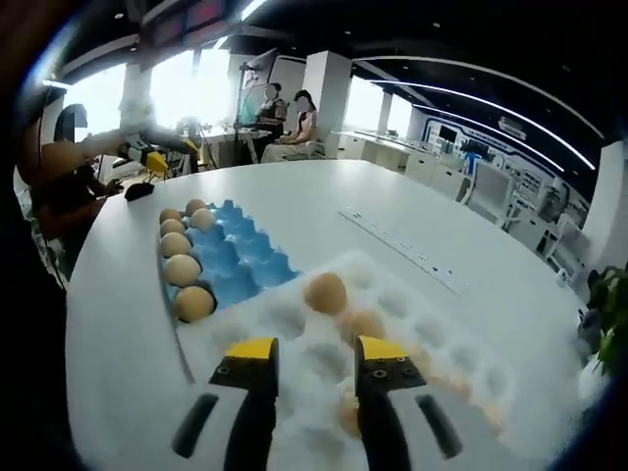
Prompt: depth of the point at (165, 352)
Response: About 0.141 meters.

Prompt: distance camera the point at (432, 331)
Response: About 0.174 meters.

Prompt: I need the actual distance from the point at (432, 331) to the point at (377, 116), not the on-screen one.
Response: About 6.849 meters.

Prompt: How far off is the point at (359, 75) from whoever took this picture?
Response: About 4.312 meters.

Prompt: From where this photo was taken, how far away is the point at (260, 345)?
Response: About 0.094 meters.

